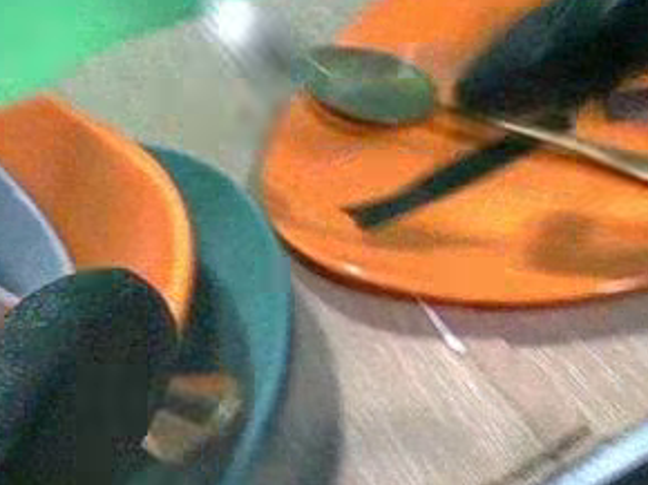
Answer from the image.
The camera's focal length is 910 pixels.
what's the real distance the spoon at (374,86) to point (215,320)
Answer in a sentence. That's roughly 13.3 centimetres.
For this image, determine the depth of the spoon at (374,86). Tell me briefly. Roughly 36.1 centimetres.
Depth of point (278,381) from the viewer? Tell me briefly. Maybe 24.0 centimetres.
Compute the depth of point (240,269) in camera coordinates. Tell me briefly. Somewhere near 28.0 centimetres.
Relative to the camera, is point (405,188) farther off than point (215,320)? Yes
